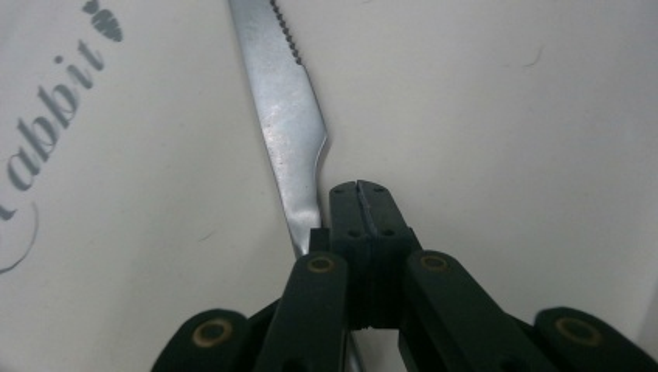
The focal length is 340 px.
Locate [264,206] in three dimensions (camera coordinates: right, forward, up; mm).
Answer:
(-22, 114, -7)

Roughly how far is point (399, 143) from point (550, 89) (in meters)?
0.06

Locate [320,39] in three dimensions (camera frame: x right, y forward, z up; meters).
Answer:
(-0.003, 0.122, 0.053)

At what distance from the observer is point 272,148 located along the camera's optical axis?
0.12 meters

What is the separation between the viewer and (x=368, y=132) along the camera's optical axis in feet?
0.38

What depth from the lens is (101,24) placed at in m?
0.12

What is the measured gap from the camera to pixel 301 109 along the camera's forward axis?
118mm

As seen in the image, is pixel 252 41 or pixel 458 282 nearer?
pixel 458 282

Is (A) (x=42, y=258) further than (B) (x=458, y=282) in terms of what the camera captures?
Yes

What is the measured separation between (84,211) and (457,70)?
0.456 ft

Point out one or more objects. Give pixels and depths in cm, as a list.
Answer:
- table knife [283, 117]: 11.8 cm

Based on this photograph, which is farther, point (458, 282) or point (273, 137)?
point (273, 137)

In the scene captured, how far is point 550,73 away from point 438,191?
59 mm

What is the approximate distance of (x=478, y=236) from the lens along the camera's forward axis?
0.11 meters

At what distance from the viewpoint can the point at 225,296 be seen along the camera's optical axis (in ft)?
0.36

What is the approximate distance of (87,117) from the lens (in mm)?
120

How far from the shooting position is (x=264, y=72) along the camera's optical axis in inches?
4.75

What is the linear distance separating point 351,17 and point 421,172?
6.2 cm
